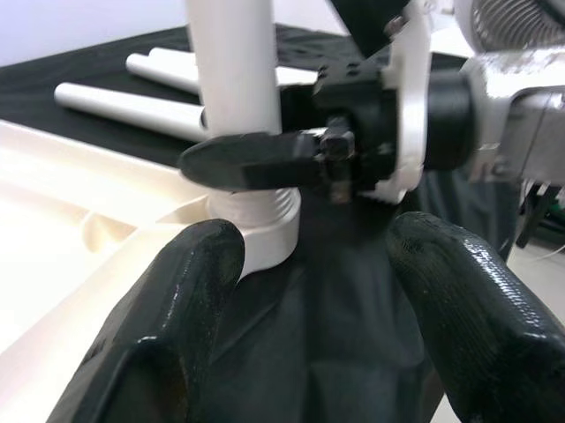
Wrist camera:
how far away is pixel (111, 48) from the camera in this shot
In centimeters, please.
about 55 cm
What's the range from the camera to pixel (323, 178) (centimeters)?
about 14 cm
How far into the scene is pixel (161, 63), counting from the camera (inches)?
about 16 in
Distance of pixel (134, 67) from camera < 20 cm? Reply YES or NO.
NO
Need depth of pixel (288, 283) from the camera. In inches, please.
about 8 in
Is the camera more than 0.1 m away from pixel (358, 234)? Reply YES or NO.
YES
